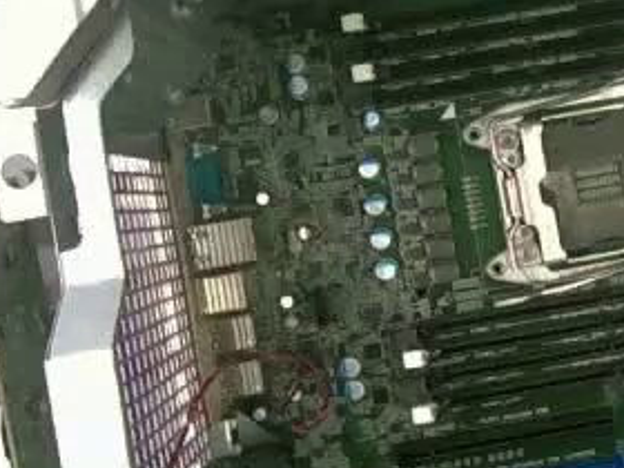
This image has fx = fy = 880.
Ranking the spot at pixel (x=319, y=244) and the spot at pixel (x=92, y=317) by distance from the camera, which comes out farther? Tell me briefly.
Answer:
That would be the spot at pixel (x=319, y=244).
